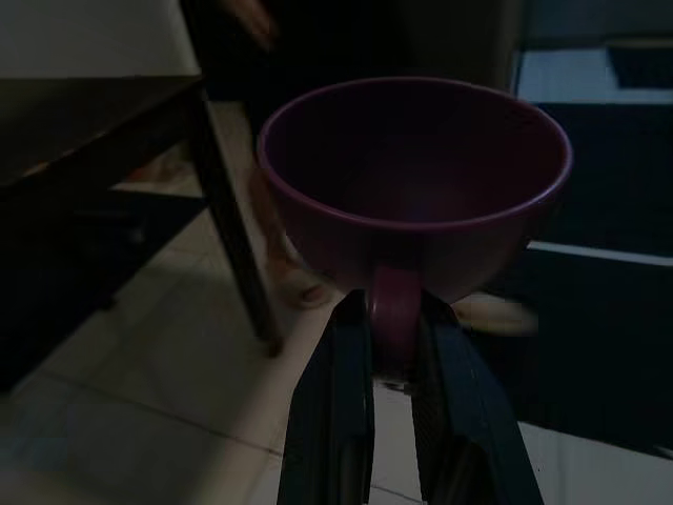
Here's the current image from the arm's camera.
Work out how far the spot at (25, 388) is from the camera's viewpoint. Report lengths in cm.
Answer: about 105.8 centimetres
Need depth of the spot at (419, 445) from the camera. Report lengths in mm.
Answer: about 78 millimetres
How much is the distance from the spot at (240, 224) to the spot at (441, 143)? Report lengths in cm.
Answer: about 71.8 centimetres
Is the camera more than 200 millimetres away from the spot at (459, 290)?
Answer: no
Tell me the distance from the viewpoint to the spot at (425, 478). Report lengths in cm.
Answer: about 7.5 centimetres
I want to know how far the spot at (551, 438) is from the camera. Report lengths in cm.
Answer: about 79.5 centimetres
